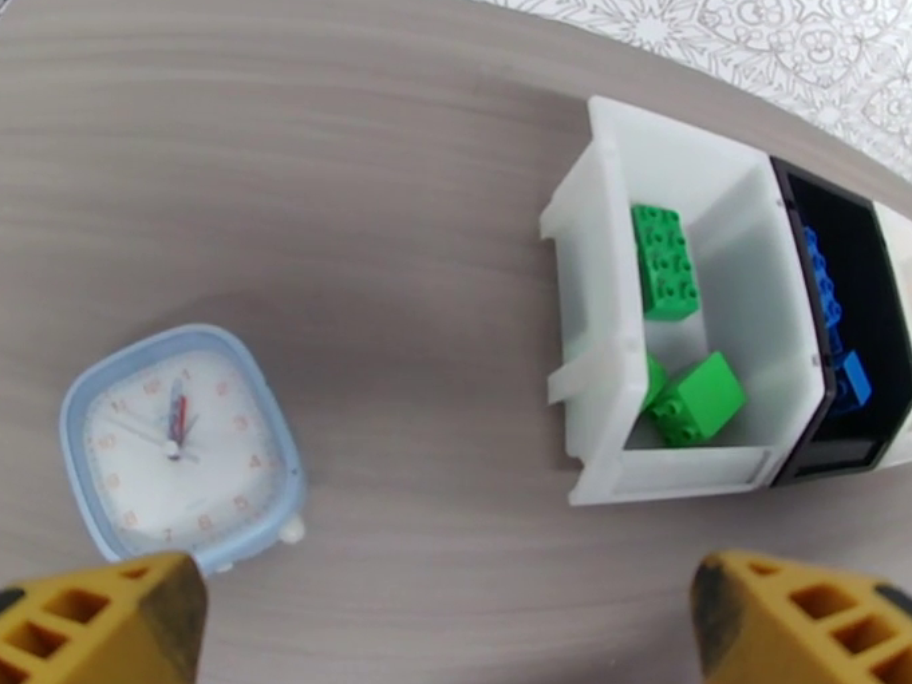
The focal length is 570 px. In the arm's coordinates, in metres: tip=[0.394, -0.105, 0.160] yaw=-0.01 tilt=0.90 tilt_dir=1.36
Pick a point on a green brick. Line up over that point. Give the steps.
Green brick: at (703, 399)
Where the gripper would land: (355, 566)
Gap right in the image ≈ 0.162 m
Gap up in the image ≈ 0.074 m
Image right, in the arm's axes = (cos(yaw), sin(yaw)) = (cos(-0.01), sin(-0.01)) = (1.000, -0.010)
Image up, in the arm's axes = (-sin(yaw), cos(yaw)) = (0.010, 1.000)
Move = gap right × image right + gap up × image up = 0.162 × (1.000, -0.010) + 0.074 × (0.010, 1.000) = (0.163, 0.072) m
Goal = tip + move = (0.394, -0.105) + (0.163, 0.072) = (0.557, -0.033) m
Distance to move = √(0.163² + 0.072²) = 0.178 m
Lined up already (within 0.02 m)? 0.178 ≥ 0.02, so no
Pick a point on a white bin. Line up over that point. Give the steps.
White bin: at (651, 158)
Where the gripper would land: (355, 566)
Gap right in the image ≈ 0.136 m
Gap up in the image ≈ 0.195 m
Image right, in the arm's axes = (cos(yaw), sin(yaw)) = (cos(-0.01), sin(-0.01)) = (1.000, -0.010)
Image up, in the arm's axes = (-sin(yaw), cos(yaw)) = (0.010, 1.000)
Move = gap right × image right + gap up × image up = 0.136 × (1.000, -0.010) + 0.195 × (0.010, 1.000) = (0.138, 0.194) m
Goal = tip + move = (0.394, -0.105) + (0.138, 0.194) = (0.532, 0.089) m
Distance to move = √(0.138² + 0.194²) = 0.238 m
Lined up already (within 0.02 m)? 0.238 ≥ 0.02, so no
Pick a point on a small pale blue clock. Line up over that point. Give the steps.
Small pale blue clock: at (182, 461)
Where the gripper would land: (355, 566)
Gap right in the image ≈ -0.071 m
Gap up in the image ≈ 0.035 m
Image right, in the arm's axes = (cos(yaw), sin(yaw)) = (cos(-0.01), sin(-0.01)) = (1.000, -0.010)
Image up, in the arm's axes = (-sin(yaw), cos(yaw)) = (0.010, 1.000)
Move = gap right × image right + gap up × image up = -0.071 × (1.000, -0.010) + 0.035 × (0.010, 1.000) = (-0.071, 0.036) m
Goal = tip + move = (0.394, -0.105) + (-0.071, 0.036) = (0.323, -0.069) m
Distance to move = √((-0.071)² + 0.036²) = 0.080 m
Lined up already (within 0.02 m)? 0.080 ≥ 0.02, so no
